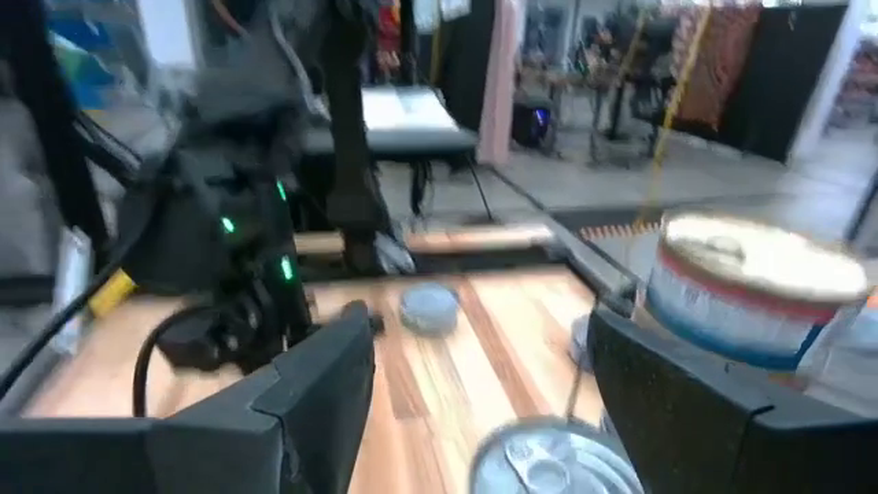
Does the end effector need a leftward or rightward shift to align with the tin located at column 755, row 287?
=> right
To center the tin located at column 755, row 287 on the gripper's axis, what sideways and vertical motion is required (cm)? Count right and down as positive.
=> 11.8, 2.3
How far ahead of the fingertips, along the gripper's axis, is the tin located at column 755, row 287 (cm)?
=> 7.1
